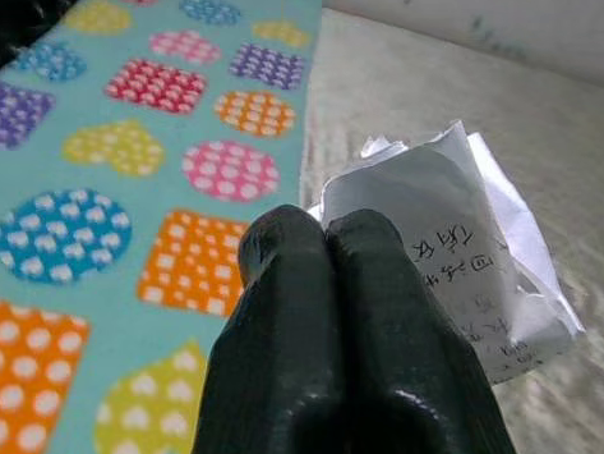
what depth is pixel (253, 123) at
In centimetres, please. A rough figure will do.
76 centimetres
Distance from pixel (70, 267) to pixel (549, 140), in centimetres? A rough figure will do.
87 centimetres
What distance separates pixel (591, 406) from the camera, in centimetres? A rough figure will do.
55 centimetres
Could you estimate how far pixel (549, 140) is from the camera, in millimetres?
985 millimetres
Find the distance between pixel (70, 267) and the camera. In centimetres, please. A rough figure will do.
49 centimetres
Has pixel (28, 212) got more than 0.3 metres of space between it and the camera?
yes
